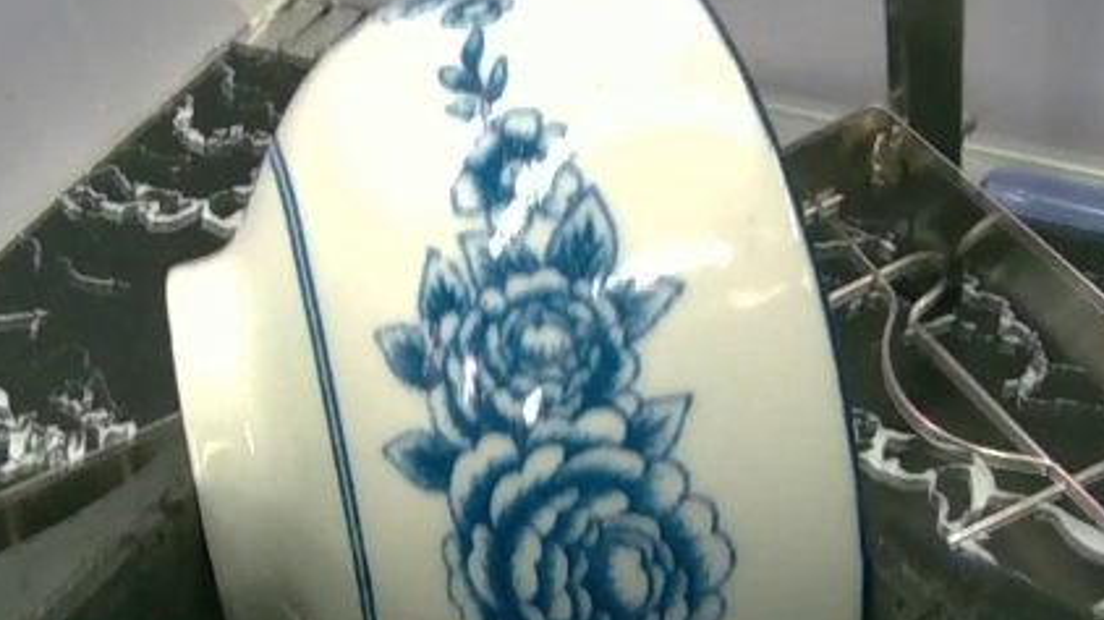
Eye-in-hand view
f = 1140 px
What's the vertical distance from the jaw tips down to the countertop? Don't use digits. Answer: eighteen centimetres
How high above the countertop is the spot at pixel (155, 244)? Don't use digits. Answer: zero centimetres
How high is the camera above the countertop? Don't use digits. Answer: thirty centimetres
